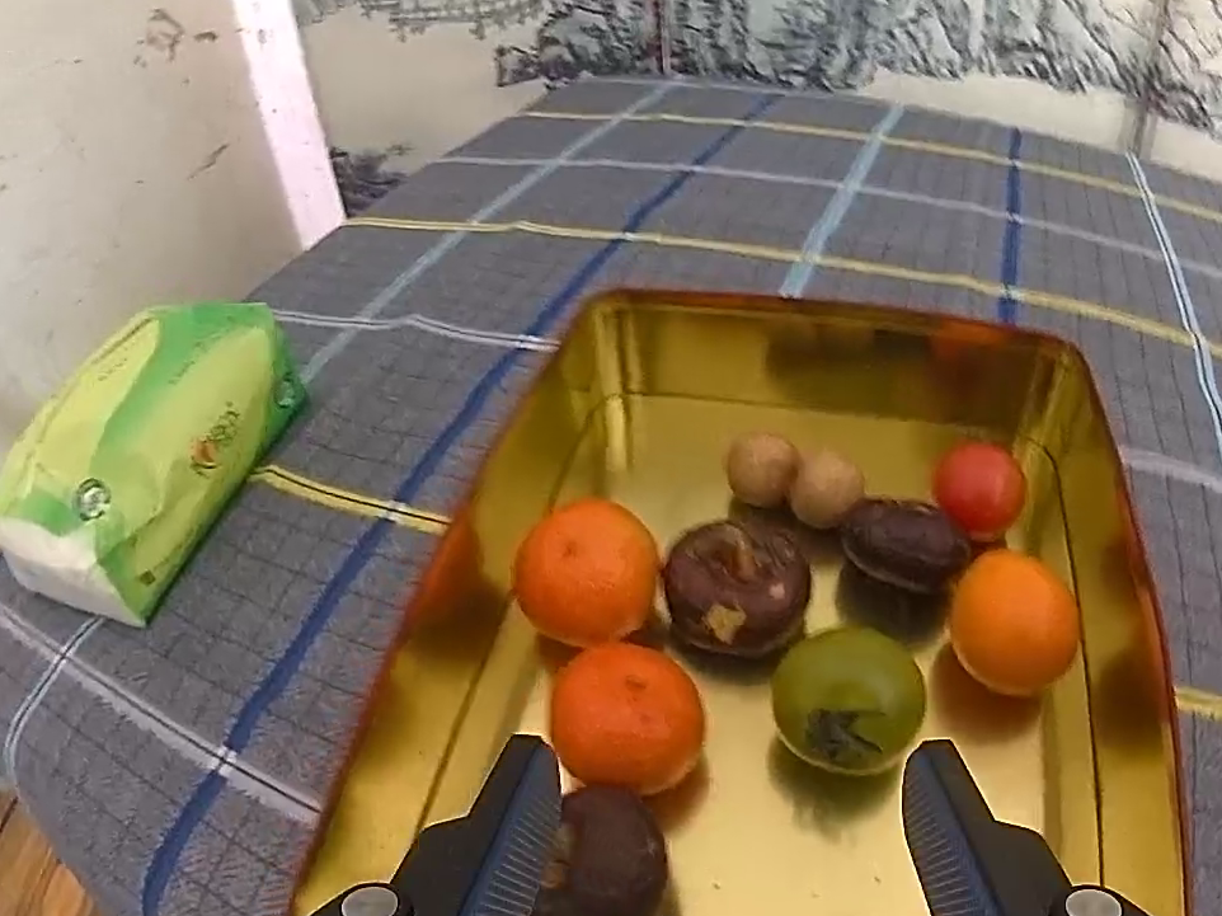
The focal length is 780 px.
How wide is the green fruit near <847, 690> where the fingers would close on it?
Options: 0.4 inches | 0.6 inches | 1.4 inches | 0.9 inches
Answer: 1.4 inches
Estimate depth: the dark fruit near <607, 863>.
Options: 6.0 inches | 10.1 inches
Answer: 6.0 inches
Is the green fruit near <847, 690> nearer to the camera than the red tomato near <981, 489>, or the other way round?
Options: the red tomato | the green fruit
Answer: the green fruit
